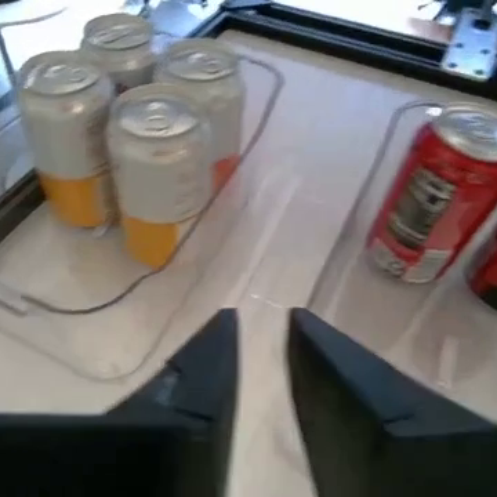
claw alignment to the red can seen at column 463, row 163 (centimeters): right by 13.5 and up by 1.7
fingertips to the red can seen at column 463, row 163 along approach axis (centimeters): 16.0
